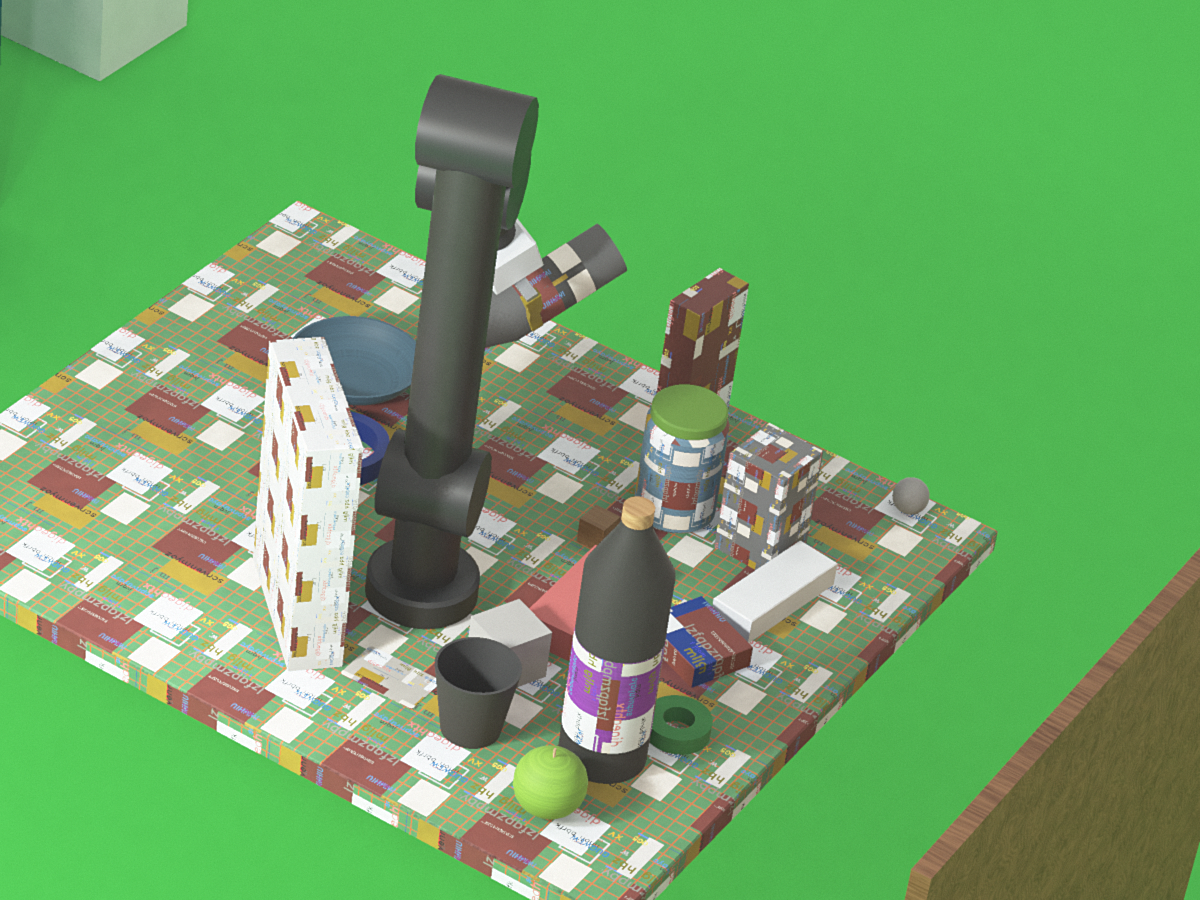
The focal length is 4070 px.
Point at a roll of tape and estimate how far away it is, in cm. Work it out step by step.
Location: (680, 736)
Edges: (653, 720), (710, 730)
Span in pixels = √((710 − 653)² + (730 − 720)²) = 58 px
Real span ≈ 5.7 cm
Depth = focal length × real span ÷ span in pixels = 4070 × 5.7 ÷ 58 = 400.0 cm
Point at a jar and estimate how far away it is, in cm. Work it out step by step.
Location: (683, 457)
Edges: (669, 532), (693, 385)
Span in pixels = √((693 − 669)² + (532 − 385)²) = 149 px
Real span ≈ 15.7 cm
Depth = focal length × real span ÷ span in pixels = 4070 × 15.7 ÷ 149 = 428.9 cm
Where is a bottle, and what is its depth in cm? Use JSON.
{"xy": [557, 284], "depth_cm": 427.9}
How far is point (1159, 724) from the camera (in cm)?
402.7
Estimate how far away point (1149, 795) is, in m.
4.117
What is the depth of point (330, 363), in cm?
397.9
